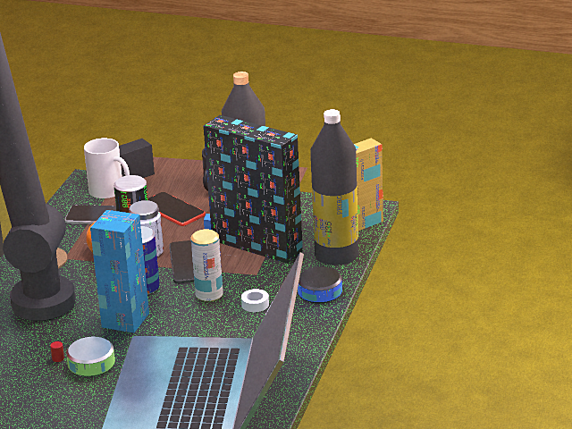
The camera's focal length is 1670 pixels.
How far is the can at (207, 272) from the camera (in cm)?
324.8
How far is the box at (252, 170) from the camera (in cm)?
344.3
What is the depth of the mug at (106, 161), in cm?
369.2
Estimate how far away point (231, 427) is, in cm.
281.2
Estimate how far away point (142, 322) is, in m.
3.13
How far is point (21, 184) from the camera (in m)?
3.04
